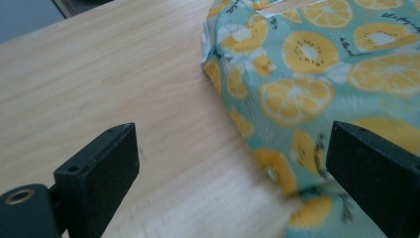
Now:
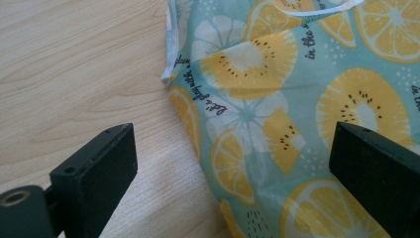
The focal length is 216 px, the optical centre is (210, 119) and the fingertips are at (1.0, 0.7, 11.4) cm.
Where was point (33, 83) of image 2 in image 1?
[121, 80]
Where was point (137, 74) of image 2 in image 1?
[181, 72]
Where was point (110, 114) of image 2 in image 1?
[166, 93]
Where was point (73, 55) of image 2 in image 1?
[144, 64]
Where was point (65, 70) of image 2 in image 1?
[140, 72]
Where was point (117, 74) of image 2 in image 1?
[169, 72]
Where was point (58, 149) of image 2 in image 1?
[137, 111]
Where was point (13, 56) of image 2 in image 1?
[111, 67]
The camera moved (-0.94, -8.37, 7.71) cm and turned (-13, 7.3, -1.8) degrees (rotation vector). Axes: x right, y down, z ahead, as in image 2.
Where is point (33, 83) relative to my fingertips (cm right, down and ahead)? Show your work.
In image 1: (121, 80)
Lens distortion: small
With the camera's turn undone = (121, 80) rotated by (13, -7.3, 1.8) degrees = (81, 18)
Disparity in y = 18 - 83 = -65 px
Pixels from centre = 18 - 119 = -101 px
Depth = (focal length · move down - pixels from centre · move ahead) / disparity = (216 · (-8.37) - (-101) · 7.71) / (-65) = (-1807.92 - (-778.71)) / (-65) = -1029.21 / (-65) = 15.8 cm
Right of the camera ≈ -13.1 cm
Down from the camera ≈ -2.6 cm
From the fingertips = (right, down, depth) - fingertips = (-13.1, -2.6, 15.8) - (1.0, 0.7, 11.4) = (-14.1, -3.3, 4.4) cm
Between the fingers? no
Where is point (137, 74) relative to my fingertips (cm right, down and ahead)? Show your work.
In image 1: (181, 72)
Lens distortion: small
With the camera's turn undone = (181, 72) rotated by (13, -7.3, 1.8) degrees = (151, 13)
Disparity in y = 13 - 74 = -61 px
Pixels from centre = 13 - 119 = -106 px
Depth = (focal length · move down - pixels from centre · move ahead) / disparity = (216 · (-8.37) - (-106) · 7.71) / (-61) = (-1807.92 - (-817.26)) / (-61) = -990.66 / (-61) = 16.2 cm
Right of the camera = (x - centre x) · depth / focal length = (137 - 210) · 16.2 / 216 = -5.5 cm
Down from the camera = (y - centre y) · depth / focal length = (74 - 119) · 16.2 / 216 = -3.4 cm
From the fingertips = (right, down, depth) - fingertips = (-5.5, -3.4, 16.2) - (1.0, 0.7, 11.4) = (-6.5, -4.1, 4.8) cm
Between the fingers? no
